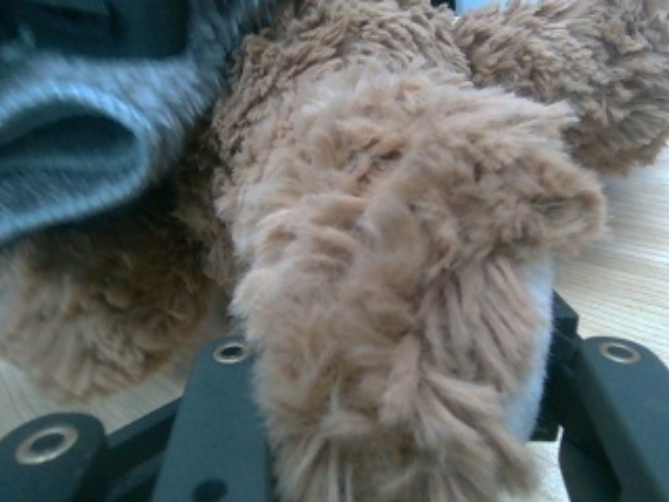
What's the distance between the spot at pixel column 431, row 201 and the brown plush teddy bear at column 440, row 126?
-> 14mm
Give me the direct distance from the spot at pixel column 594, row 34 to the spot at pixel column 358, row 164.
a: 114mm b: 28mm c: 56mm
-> a
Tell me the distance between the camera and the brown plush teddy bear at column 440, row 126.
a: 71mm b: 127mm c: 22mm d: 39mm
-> a
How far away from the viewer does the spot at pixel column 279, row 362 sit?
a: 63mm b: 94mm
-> a
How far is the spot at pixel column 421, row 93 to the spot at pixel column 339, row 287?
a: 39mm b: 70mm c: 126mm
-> a
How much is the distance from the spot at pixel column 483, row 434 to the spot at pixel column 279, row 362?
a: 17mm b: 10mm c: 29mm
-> c
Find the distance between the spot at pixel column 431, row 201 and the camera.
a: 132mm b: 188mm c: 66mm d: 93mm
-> c
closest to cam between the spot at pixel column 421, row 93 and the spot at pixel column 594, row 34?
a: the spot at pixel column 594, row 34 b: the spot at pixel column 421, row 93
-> b
